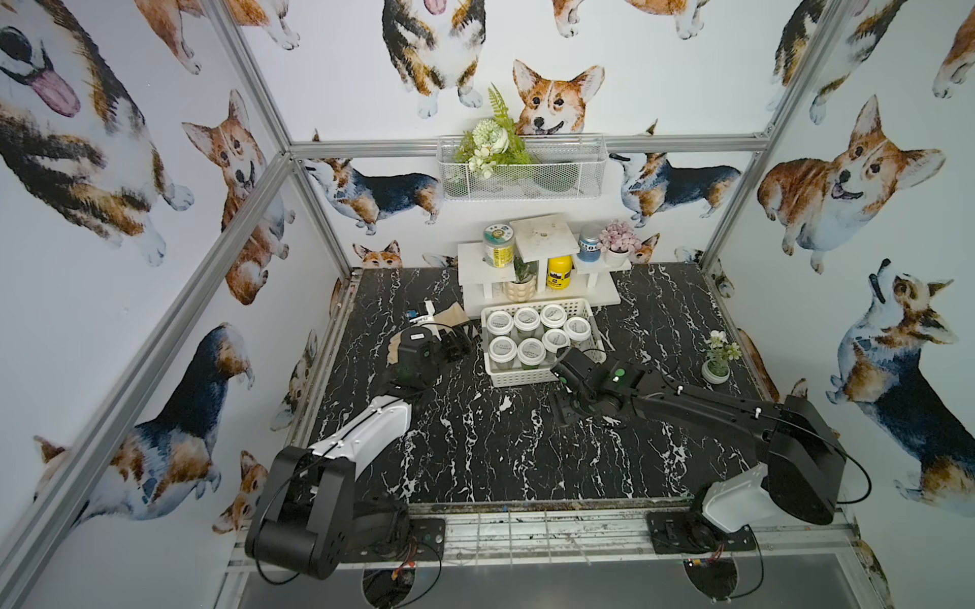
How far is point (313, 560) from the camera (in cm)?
40.7
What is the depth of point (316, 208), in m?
1.05
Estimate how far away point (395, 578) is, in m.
0.73
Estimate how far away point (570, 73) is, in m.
0.84
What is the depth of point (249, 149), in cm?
81.9
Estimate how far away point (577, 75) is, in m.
0.85
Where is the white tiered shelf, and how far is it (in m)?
(547, 268), 1.087 m
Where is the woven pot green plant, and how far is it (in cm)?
(522, 288), 107.7 cm
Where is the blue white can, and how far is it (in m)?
(588, 250), 1.001 m
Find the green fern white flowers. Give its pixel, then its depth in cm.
(496, 142), 78.6 cm
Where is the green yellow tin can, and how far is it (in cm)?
(499, 238), 96.5 cm
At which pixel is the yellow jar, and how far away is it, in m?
(559, 267), 1.086 m
